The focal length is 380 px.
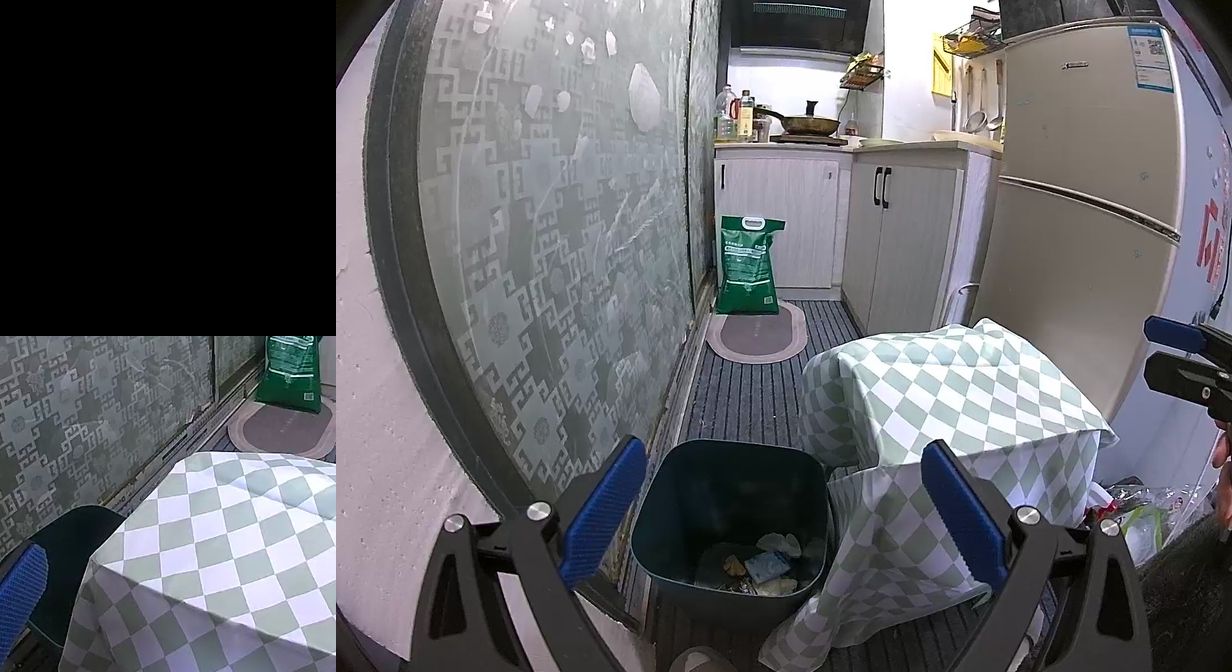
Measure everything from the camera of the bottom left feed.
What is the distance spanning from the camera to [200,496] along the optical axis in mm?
362

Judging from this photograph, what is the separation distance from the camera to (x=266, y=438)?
1.257m

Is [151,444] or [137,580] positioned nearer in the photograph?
[137,580]

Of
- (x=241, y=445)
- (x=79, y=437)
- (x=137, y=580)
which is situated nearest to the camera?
(x=137, y=580)

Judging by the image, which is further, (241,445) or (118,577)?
(241,445)

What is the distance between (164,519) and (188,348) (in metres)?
0.761

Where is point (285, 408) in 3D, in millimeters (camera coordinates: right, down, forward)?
(464, -366, 1396)

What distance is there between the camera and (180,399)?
1.013 m

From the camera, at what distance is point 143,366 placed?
0.810 metres

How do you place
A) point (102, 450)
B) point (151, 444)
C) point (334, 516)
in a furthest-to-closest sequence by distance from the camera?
point (151, 444), point (102, 450), point (334, 516)

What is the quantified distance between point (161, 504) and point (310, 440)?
3.366ft

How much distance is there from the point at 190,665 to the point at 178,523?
0.416ft

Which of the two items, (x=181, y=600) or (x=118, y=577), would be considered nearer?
(x=181, y=600)

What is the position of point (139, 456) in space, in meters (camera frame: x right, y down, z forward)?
(-0.071, -0.116, 0.918)

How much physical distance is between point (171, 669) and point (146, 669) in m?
0.027

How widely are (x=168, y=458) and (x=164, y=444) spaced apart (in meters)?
0.043

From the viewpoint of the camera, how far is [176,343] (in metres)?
0.905

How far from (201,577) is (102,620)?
102mm

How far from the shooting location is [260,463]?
1.293 feet

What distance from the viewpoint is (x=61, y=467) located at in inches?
27.27

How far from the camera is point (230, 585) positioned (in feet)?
0.919

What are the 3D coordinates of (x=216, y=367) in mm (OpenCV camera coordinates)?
(154, -433, 1141)

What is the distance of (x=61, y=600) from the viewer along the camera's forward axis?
0.657 meters
